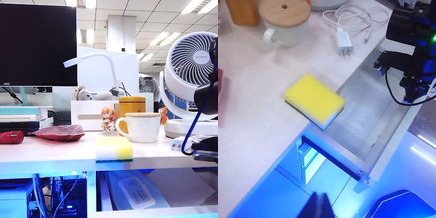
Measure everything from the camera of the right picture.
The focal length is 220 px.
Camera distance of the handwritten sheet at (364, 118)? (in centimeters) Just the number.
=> 64.4
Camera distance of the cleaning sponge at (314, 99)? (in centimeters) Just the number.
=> 43.2
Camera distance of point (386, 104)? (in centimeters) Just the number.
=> 67.0
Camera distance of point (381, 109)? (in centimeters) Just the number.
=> 66.3
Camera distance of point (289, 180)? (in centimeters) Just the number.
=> 112.2
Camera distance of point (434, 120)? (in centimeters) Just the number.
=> 133.1
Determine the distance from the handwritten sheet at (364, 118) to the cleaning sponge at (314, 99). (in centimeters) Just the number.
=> 25.5
